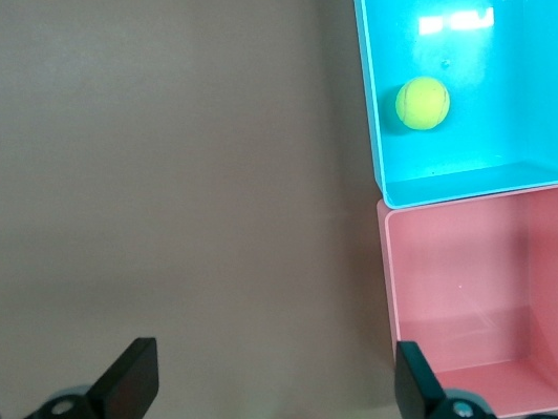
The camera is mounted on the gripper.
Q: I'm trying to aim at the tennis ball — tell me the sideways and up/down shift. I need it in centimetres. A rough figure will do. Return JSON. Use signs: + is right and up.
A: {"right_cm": 15, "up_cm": 14}
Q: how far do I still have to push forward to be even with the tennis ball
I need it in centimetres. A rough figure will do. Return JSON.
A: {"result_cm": 35}
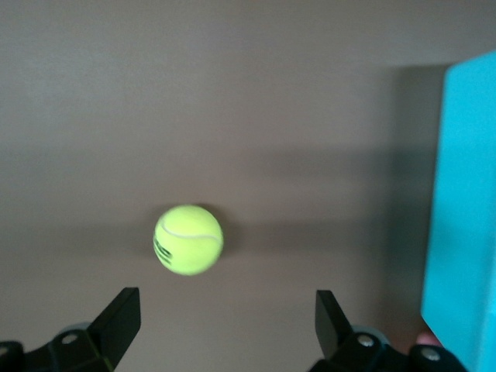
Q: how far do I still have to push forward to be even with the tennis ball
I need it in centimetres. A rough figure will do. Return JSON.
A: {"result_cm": 12}
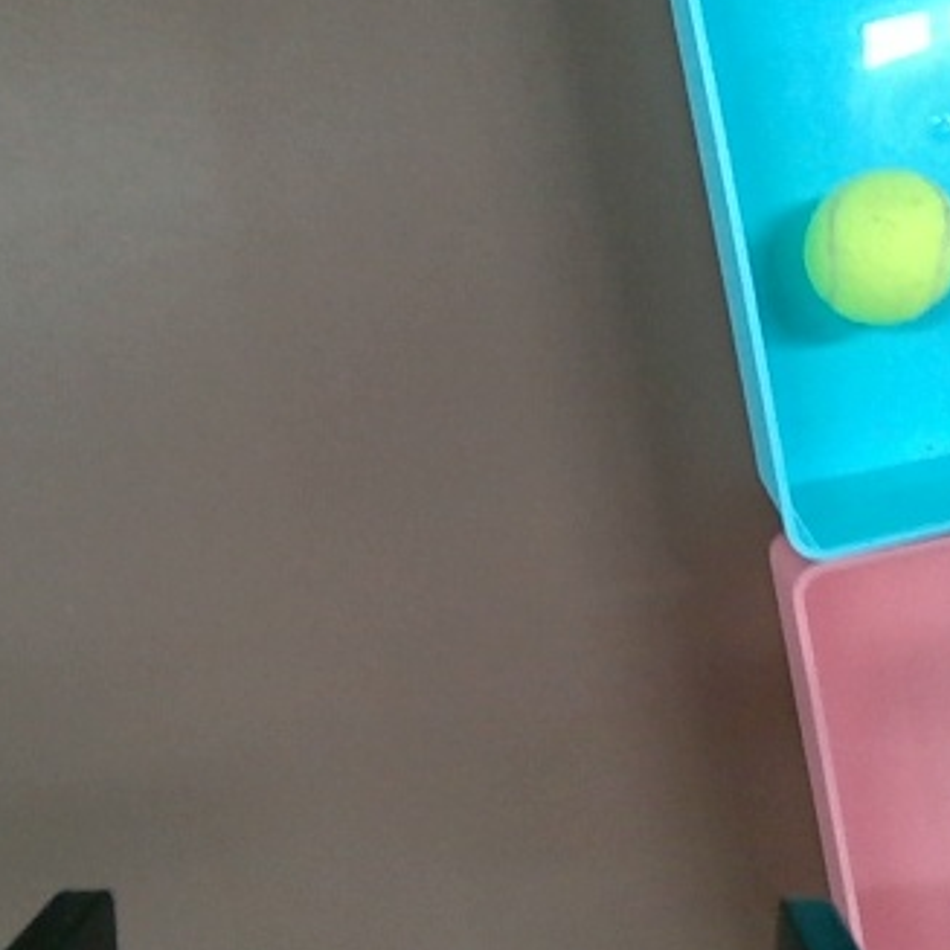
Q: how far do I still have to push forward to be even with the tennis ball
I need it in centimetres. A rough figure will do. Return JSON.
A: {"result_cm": 32}
